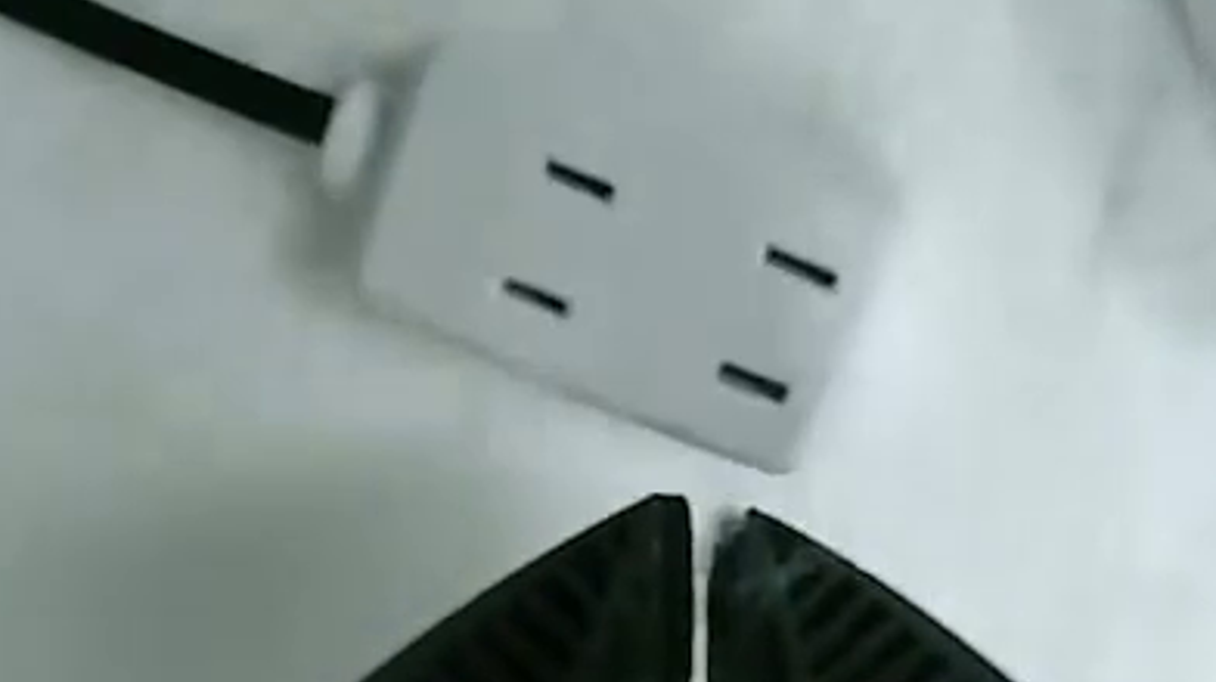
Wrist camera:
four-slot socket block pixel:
(621, 261)
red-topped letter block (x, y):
Not in frame.
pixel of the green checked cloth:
Not in view.
